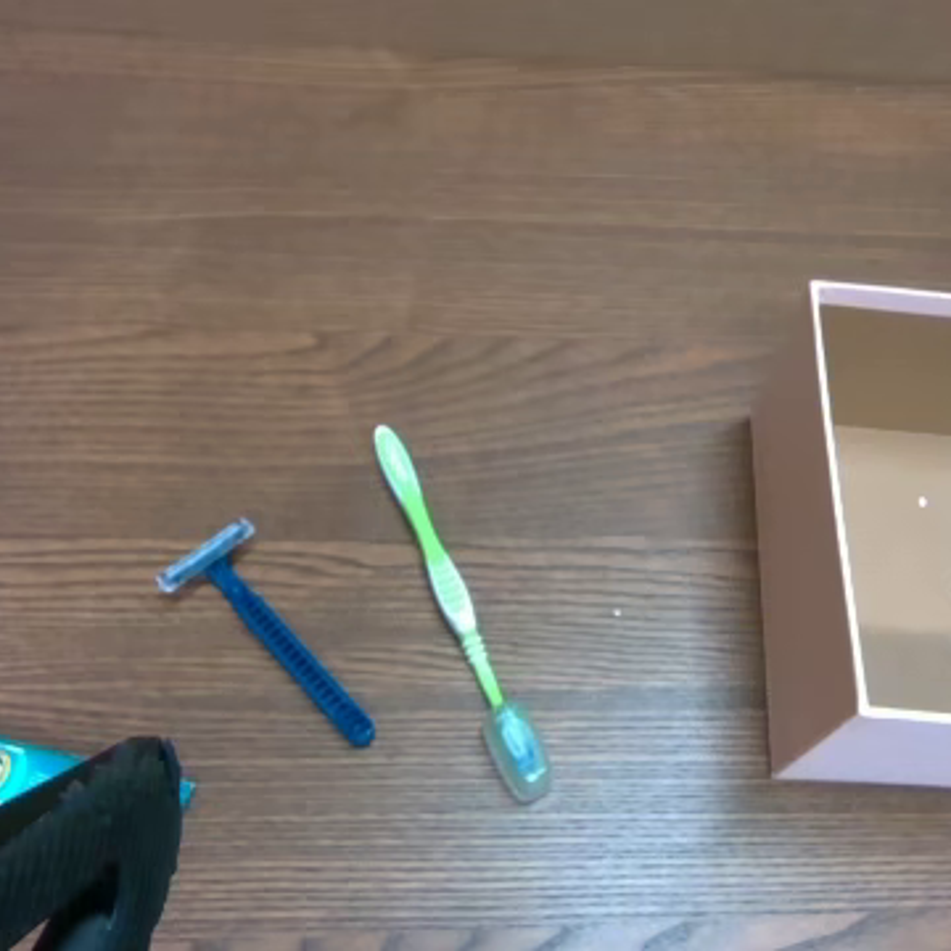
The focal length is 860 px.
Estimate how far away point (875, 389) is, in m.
0.420
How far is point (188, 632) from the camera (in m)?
0.362
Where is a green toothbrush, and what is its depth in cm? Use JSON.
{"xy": [511, 738], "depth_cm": 33.8}
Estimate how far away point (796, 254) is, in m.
0.515
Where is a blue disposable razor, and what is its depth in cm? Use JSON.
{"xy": [207, 563], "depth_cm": 36.8}
